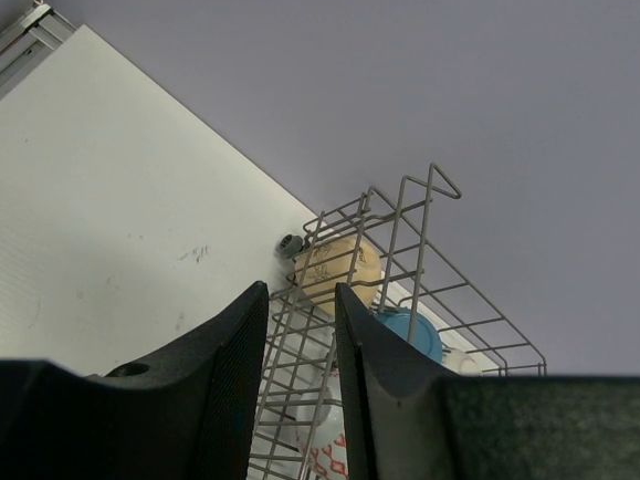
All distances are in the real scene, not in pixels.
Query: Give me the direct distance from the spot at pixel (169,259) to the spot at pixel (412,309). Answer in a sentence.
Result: My estimate is 0.277 m.
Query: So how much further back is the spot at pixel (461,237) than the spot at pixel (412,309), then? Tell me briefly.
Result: Close to 0.259 m.
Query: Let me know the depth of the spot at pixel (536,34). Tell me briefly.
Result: Approximately 0.404 m.
